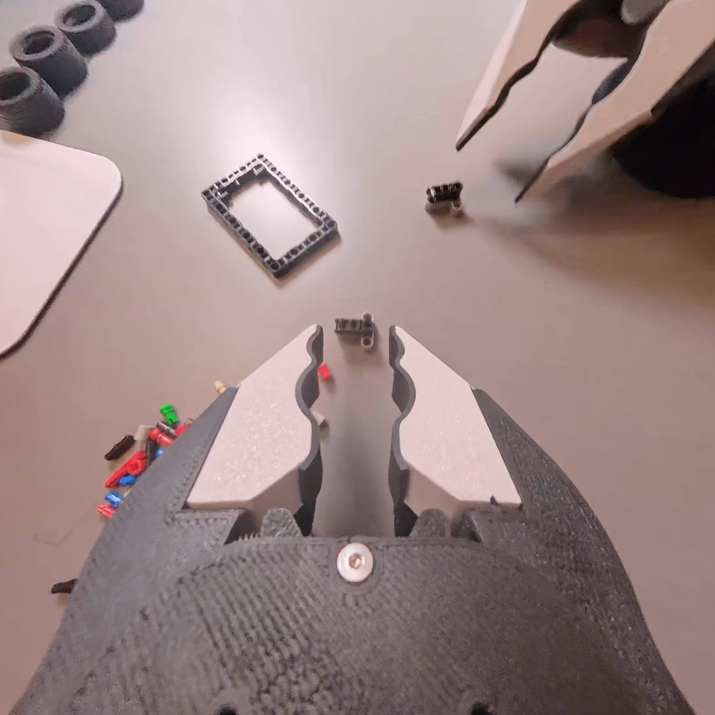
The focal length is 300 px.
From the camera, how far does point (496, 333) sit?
18.8 centimetres

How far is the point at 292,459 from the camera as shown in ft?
0.236

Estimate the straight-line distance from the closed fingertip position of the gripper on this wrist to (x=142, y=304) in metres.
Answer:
0.151

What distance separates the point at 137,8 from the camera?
0.909 feet

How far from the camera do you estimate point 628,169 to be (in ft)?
0.711

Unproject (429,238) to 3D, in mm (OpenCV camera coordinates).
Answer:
(50, -82, 208)

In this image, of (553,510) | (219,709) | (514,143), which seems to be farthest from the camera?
(514,143)

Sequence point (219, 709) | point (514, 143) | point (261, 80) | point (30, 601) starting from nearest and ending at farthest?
1. point (219, 709)
2. point (30, 601)
3. point (514, 143)
4. point (261, 80)

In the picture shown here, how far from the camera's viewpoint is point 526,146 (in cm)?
22.7

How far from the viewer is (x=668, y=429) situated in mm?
170

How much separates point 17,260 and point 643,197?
0.438 metres

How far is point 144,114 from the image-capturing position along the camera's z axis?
0.245 m

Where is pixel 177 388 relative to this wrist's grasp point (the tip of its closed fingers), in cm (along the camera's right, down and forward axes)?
(-11.0, 3.3, 3.0)

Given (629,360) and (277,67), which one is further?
(277,67)

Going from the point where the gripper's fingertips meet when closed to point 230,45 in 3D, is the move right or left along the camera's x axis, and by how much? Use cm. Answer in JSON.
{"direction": "left", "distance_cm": 11.2}

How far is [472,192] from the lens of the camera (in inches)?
8.56

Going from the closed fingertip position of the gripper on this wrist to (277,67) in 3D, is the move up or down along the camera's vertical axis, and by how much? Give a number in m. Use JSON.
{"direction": "up", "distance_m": 0.234}

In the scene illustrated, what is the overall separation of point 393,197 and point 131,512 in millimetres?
227

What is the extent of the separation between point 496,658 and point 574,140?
220 millimetres

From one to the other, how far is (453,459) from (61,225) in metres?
0.297

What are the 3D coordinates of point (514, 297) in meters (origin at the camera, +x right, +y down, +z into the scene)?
(0.102, -0.039, 0.195)

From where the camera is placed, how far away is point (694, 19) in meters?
0.130

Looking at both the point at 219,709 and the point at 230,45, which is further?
the point at 230,45

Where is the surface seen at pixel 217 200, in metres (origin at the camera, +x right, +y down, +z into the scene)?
(-0.099, -0.111, 0.211)

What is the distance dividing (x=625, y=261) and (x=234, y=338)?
0.262 metres

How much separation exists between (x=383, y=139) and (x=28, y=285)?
0.888ft
